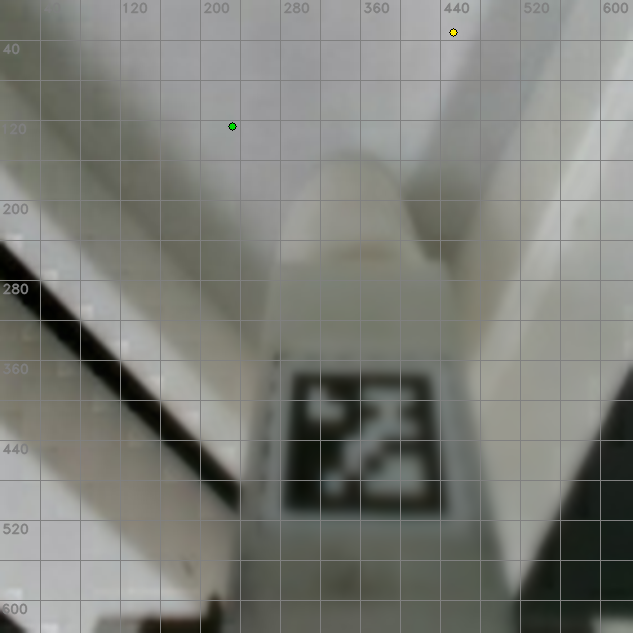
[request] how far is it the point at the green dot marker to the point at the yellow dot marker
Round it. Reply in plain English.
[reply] Roughly 5 cm.
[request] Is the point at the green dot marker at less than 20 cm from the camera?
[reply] yes
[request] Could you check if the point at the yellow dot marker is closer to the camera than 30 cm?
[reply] yes
